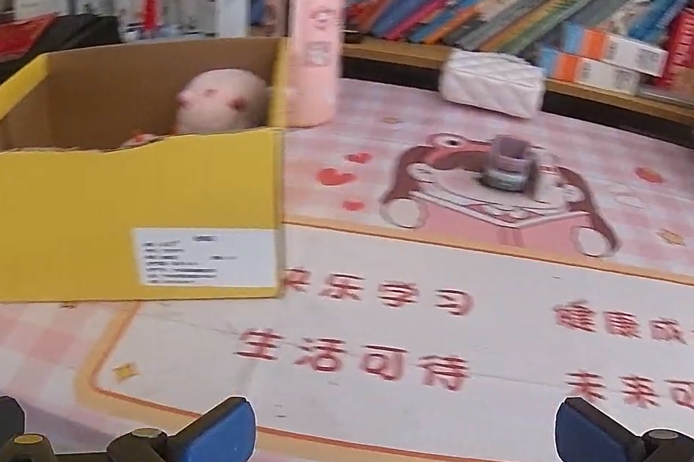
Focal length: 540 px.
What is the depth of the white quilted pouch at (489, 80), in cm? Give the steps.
True size ≈ 12.3 cm
Edge pixels: (442, 69), (543, 93)
Size in pixels = √((543 - 442)² + (93 - 69)²) = 104 px
Depth = focal length · true size / size in pixels = 540 · 12.3 / 104 = 63.9 cm
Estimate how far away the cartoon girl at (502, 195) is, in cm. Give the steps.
True size ≈ 19.4 cm
Edge pixels: (394, 174), (601, 215)
Size in pixels = √((601 - 394)² + (215 - 174)²) = 211 px
Depth = focal length · true size / size in pixels = 540 · 19.4 / 211 = 49.6 cm
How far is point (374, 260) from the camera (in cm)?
38.3
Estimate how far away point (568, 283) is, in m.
0.39
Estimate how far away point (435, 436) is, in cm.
27.1
